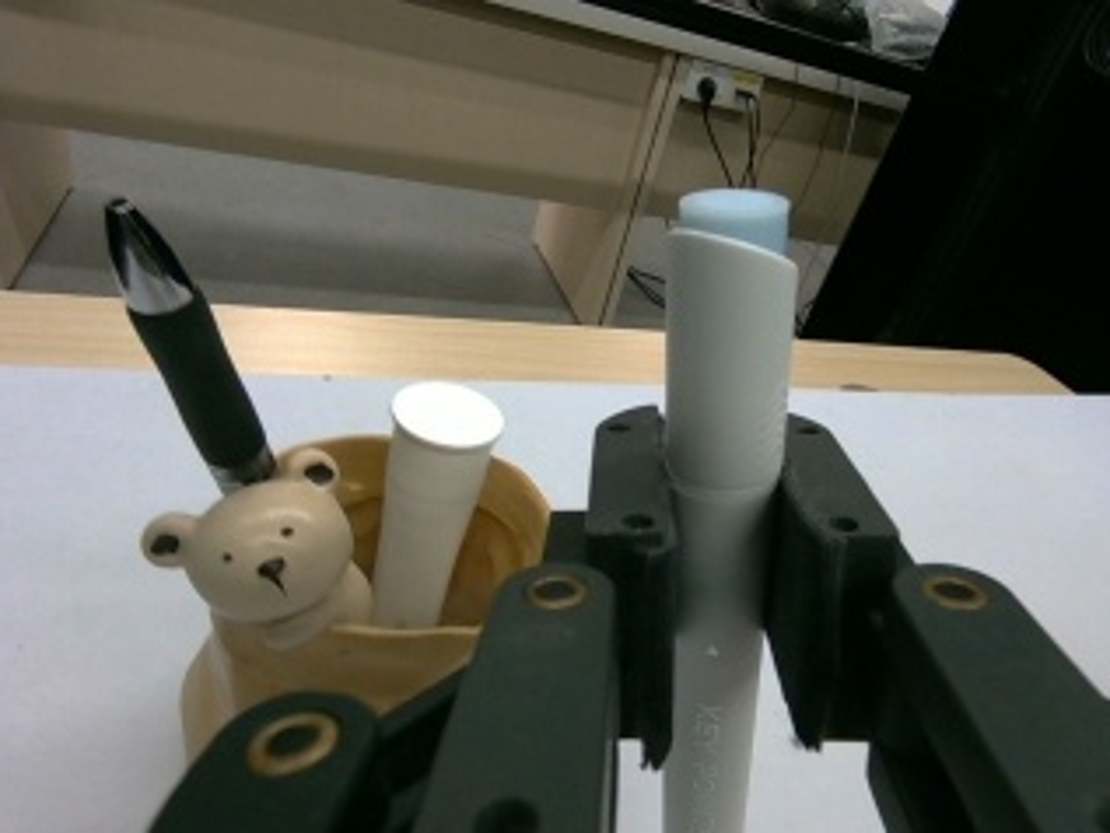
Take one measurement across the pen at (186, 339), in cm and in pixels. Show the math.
Physical span ~ 1.0 cm
Opposite edges: (153, 356), (215, 325)
Span in the image = sqrt((215 - 153)**2 + (356 - 325)**2) = 69 px
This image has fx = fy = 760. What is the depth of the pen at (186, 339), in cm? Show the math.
Distance from the camera = focal length * physical span / span in the image = 760 * 1.0 / 69 = 11.0 cm
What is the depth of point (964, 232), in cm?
133.5
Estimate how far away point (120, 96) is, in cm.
127.4
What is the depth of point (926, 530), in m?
0.38
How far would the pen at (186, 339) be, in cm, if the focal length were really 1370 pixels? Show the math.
Distance from the camera = focal length * physical span / span in the image = 1370 * 1.0 / 69 = 19.9 cm
